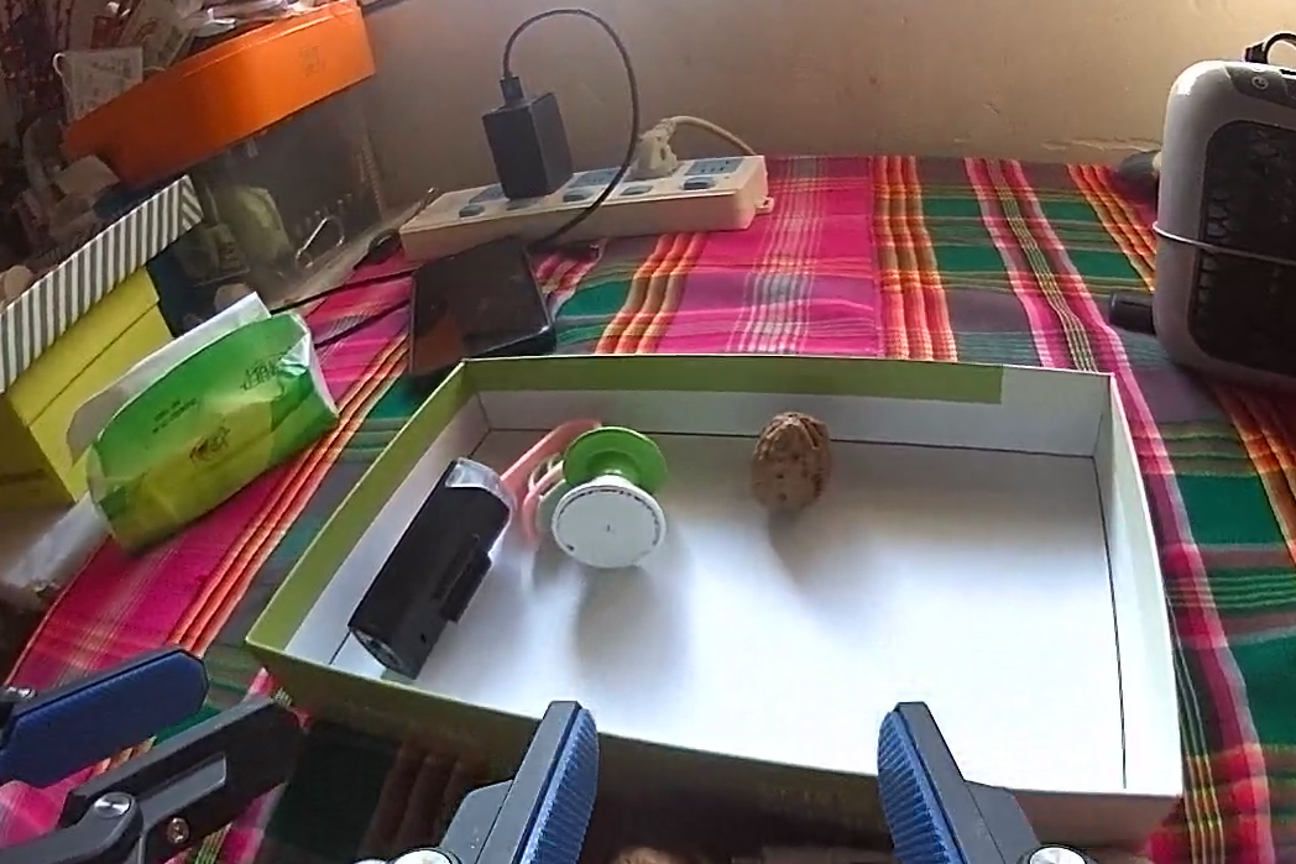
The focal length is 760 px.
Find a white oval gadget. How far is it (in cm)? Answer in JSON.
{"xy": [609, 523], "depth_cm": 22.5}
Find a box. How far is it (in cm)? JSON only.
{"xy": [972, 563], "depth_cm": 21.9}
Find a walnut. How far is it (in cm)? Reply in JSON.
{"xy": [794, 451], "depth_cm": 22.9}
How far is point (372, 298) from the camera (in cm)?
45.4
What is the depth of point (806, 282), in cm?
35.7
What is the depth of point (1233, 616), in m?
0.19
